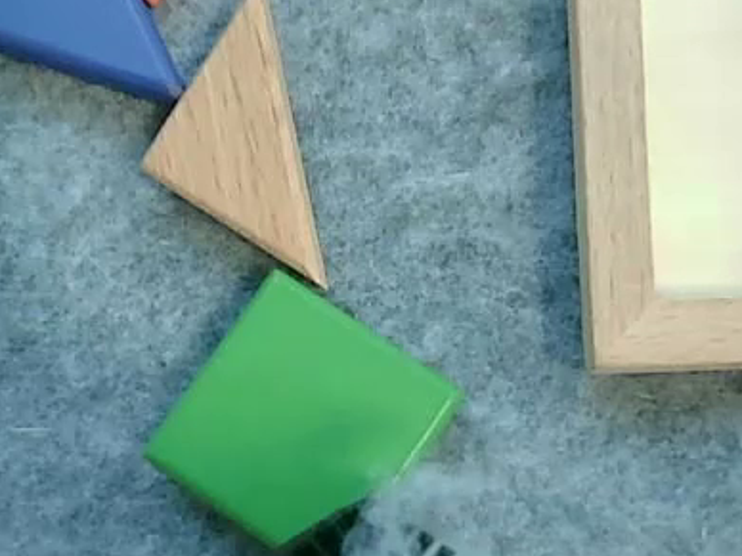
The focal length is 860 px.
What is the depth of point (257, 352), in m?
0.131
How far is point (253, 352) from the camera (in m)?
0.131
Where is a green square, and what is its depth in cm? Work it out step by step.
Position in the image: (301, 432)
Edges: (232, 521), (371, 331)
Size in pixels = √((371 - 232)² + (521 - 331)²) = 235 px
True size ≈ 3.5 cm
Distance = focal length × true size / size in pixels = 860 × 3.5 / 235 = 12.8 cm
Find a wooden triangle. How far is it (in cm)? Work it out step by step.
Position in the image: (243, 140)
Edges: (145, 166), (294, 134)
Size in pixels = √((294 - 145)² + (166 - 134)²) = 152 px
True size ≈ 2.4 cm
Distance = focal length × true size / size in pixels = 860 × 2.4 / 152 = 13.6 cm
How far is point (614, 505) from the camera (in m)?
0.135
